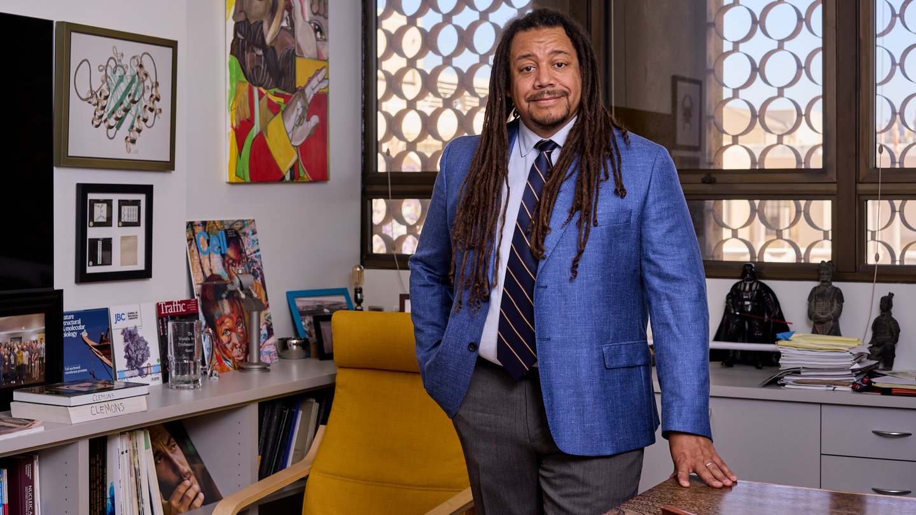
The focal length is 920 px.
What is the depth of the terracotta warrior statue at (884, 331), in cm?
301.2
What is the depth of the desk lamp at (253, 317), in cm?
314.5
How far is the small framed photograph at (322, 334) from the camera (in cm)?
340.0
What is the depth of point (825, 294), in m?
3.10
